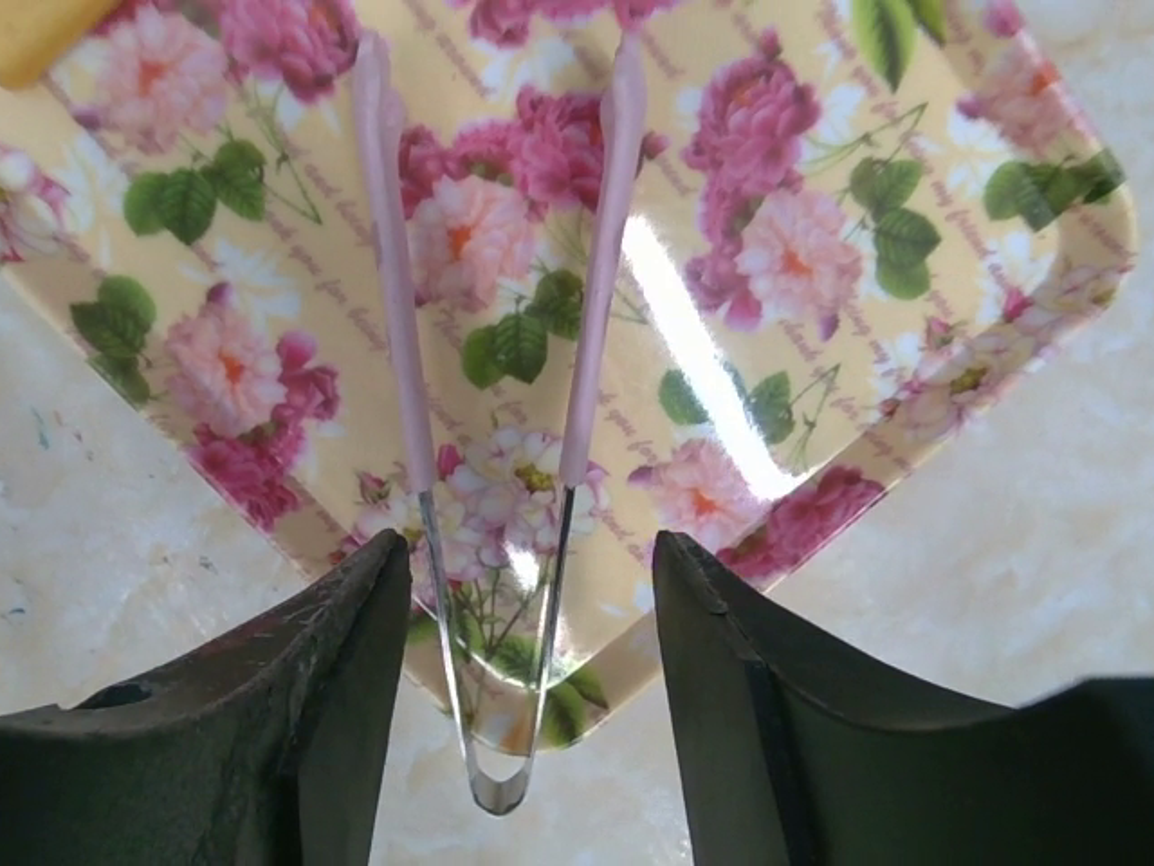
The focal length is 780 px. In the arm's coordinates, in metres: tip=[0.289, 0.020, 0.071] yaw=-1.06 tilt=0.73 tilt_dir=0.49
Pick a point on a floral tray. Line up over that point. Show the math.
Floral tray: pixel (884, 233)
Where the gripper would land: (536, 486)
Offset right in the picture ≈ 0.088 m
Offset up in the picture ≈ 0.065 m
Picture right, in the arm's axes = (cos(yaw), sin(yaw)) = (cos(-1.06), sin(-1.06)) = (0.489, -0.872)
Picture up, in the arm's axes = (-sin(yaw), cos(yaw)) = (0.872, 0.489)
Move = offset right * picture right + offset up * picture up = 0.088 * (0.489, -0.872) + 0.065 * (0.872, 0.489) = (0.100, -0.045) m
New position = tip + move = (0.289, 0.020) + (0.100, -0.045) = (0.389, -0.025) m
Distance to move = sqrt(0.100^2 + (-0.045)^2) = 0.110 m
Already lined up (within 0.02 m)? 0.110 >= 0.02, so no
